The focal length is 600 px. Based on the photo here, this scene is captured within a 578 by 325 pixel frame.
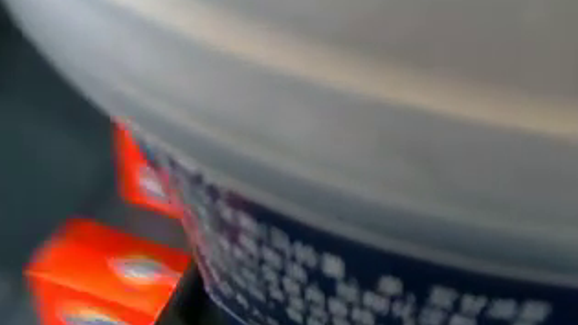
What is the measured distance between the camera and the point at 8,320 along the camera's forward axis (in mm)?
380

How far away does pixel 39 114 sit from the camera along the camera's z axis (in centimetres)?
52.0

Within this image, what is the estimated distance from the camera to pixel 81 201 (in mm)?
459

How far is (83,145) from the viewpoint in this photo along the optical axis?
0.505 metres

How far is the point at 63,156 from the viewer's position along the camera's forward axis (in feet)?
1.617

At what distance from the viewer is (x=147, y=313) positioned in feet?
0.881

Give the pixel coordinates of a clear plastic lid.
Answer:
(411, 94)

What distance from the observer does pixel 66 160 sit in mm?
489

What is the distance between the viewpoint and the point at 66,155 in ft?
1.623
